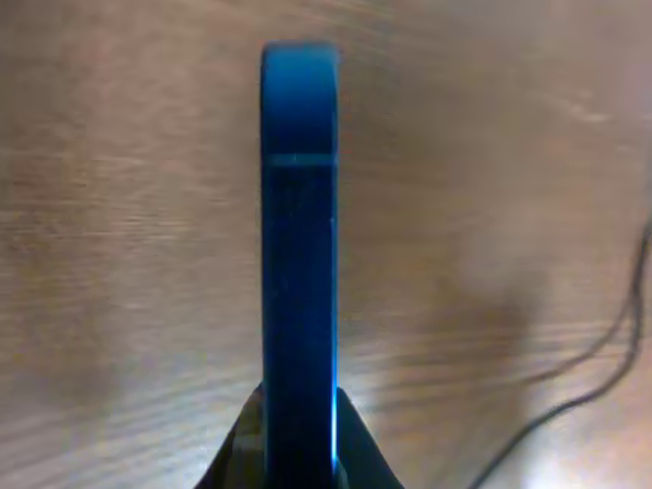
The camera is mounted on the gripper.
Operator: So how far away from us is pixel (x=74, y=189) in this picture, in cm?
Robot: Roughly 15.4 cm.
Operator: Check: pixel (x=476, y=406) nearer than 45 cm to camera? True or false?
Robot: true
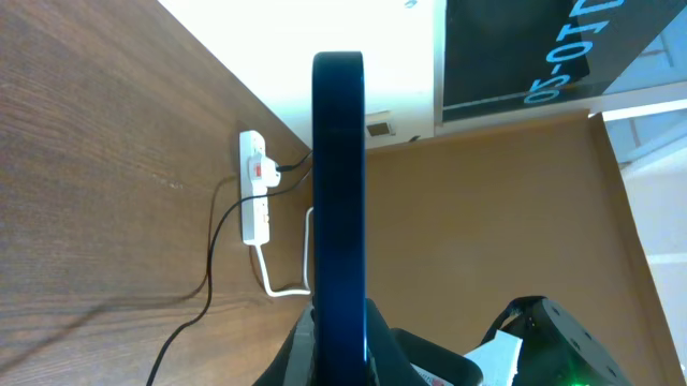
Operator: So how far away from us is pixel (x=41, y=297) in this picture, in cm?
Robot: Roughly 28.6 cm.
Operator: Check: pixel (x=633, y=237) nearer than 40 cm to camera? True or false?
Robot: false
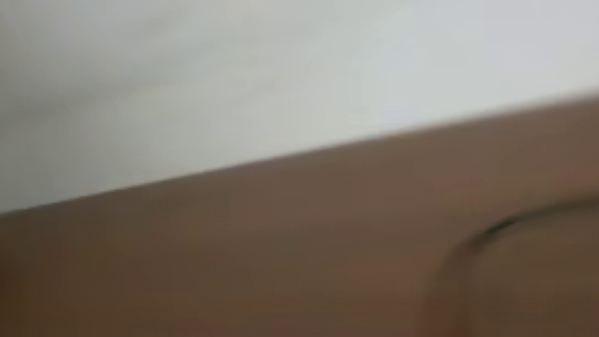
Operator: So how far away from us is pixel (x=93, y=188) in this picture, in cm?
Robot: Roughly 89.8 cm.
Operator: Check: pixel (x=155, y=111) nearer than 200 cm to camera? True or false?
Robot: true
